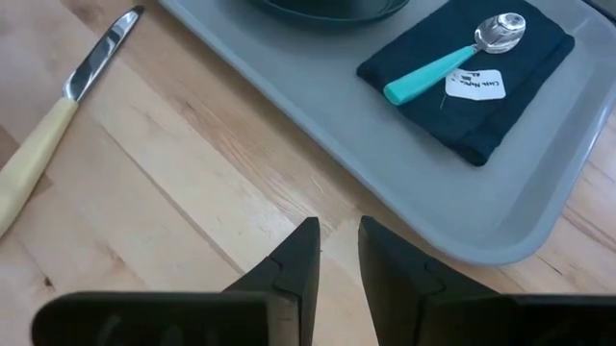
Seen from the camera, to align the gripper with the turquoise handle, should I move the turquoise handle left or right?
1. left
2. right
1. left
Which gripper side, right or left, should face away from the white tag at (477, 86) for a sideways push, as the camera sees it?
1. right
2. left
2. left
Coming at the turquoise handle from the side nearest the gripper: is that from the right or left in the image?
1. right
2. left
2. left
